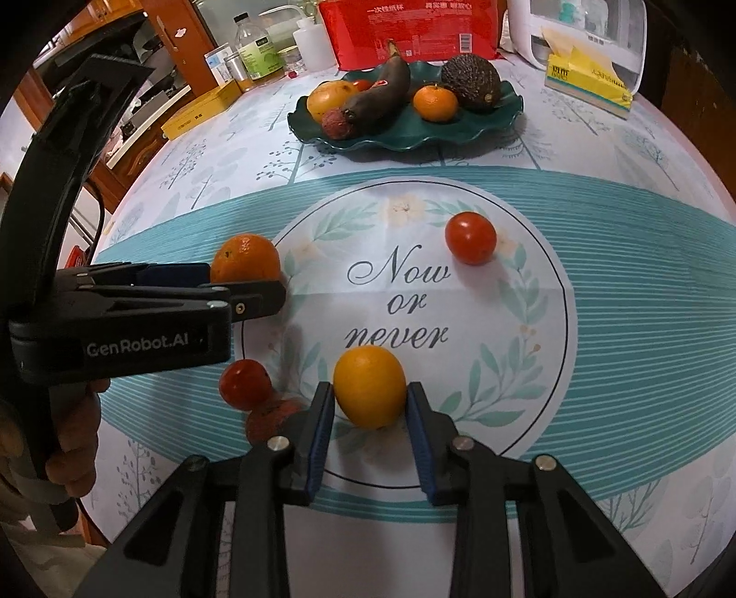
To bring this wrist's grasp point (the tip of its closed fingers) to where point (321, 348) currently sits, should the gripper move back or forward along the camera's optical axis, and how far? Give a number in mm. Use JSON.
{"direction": "forward", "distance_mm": 20}

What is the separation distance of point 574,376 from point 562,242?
0.086 meters

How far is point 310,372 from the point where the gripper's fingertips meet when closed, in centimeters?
3.7

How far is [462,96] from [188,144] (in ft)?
1.539

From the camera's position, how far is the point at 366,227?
0.582ft

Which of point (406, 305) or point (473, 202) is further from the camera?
point (473, 202)

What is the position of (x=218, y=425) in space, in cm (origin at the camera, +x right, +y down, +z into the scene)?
(-9.0, 6.5, 14.3)

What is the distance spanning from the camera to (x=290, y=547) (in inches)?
4.20

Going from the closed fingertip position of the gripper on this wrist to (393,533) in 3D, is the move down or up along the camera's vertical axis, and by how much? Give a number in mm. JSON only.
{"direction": "down", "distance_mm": 66}

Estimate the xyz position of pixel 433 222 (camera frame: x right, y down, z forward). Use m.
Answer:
(0.041, -0.060, 0.169)

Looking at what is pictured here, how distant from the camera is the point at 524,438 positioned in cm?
10.9

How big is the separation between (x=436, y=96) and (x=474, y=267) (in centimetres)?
16.6

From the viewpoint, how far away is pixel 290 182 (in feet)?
0.716

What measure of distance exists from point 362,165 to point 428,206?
0.075m

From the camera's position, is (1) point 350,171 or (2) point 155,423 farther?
(1) point 350,171

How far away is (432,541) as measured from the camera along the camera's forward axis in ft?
0.321

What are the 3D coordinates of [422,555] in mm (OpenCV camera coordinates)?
(26, 113, 95)

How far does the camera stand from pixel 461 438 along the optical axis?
8.1 cm

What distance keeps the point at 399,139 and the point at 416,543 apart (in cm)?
27.7

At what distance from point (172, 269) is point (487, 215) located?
0.685ft

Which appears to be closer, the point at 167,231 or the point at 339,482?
the point at 339,482

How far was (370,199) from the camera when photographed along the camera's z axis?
18.8 cm

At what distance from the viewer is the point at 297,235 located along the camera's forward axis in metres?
0.188

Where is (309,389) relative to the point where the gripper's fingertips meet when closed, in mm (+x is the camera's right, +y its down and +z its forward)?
(-32, 2, 12)

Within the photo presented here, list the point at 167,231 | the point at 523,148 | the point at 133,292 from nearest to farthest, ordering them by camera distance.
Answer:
the point at 133,292 < the point at 523,148 < the point at 167,231

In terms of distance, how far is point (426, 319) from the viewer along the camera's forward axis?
0.144 meters

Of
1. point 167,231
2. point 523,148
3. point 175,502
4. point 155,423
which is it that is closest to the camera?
point 175,502
